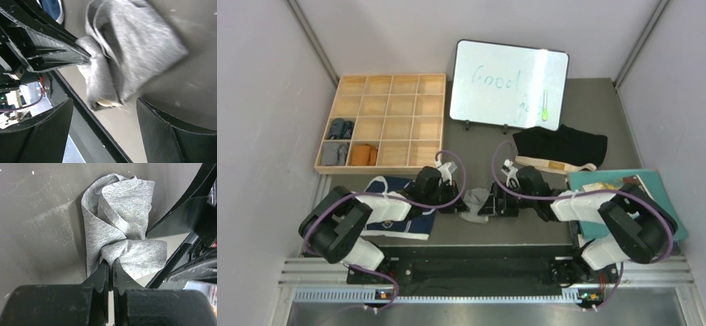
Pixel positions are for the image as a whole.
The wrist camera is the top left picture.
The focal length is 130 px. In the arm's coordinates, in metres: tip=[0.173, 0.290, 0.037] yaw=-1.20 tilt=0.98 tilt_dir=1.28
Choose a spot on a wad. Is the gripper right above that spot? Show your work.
Wad: at (135, 44)
Where the gripper would land: (105, 100)
Gap right in the image ~ 0.027 m
Gap up in the image ~ 0.061 m
Image right, in the arm's axes = (cos(yaw), sin(yaw)) = (cos(-1.20), sin(-1.20)) = (0.362, -0.932)
Image up, in the arm's axes = (-sin(yaw), cos(yaw)) = (0.932, 0.362)
Move = gap right * image right + gap up * image up = 0.027 * (0.362, -0.932) + 0.061 * (0.932, 0.362) = (0.067, -0.003) m
Target = tip + move = (0.173, 0.290) + (0.067, -0.003) = (0.240, 0.287) m
Distance to move = sqrt(0.067**2 + (-0.003)**2) = 0.067 m
Lined up (within 0.02 m)? 0.067 >= 0.02, so no
